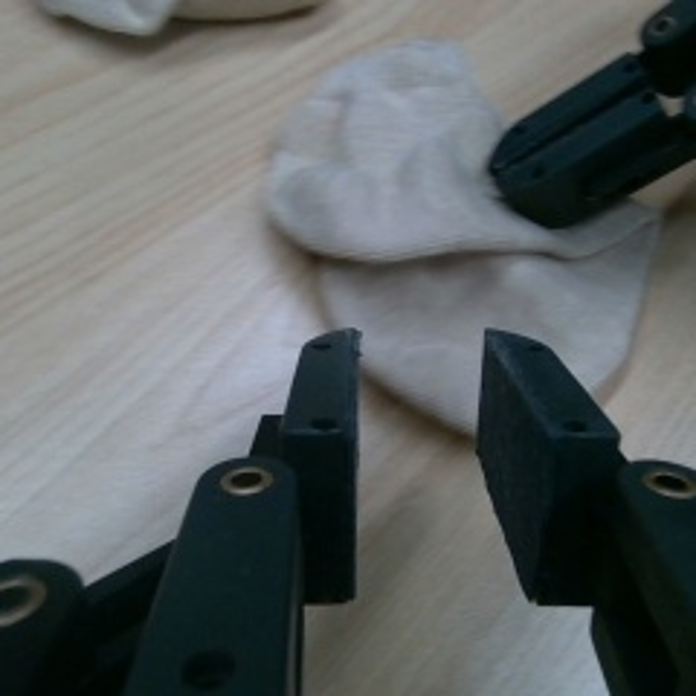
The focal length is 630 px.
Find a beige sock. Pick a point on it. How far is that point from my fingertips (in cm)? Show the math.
Where the fingertips would meet: pixel (413, 390), depth ≈ 11.4 cm
Beige sock: pixel (442, 268), depth ≈ 14.8 cm
Ahead = object depth - fingertip depth = 14.8 - 11.4 = 3.4 cm
Right of the fingertips ≈ 1.0 cm
Down from the fingertips ≈ -2.6 cm
Total distance = √(ahead² + right² + down²) = √(3.4² + 1.0² + (-2.6)²) = 4.4 cm
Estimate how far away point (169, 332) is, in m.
0.15
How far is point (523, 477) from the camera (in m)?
0.08
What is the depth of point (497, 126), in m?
0.17
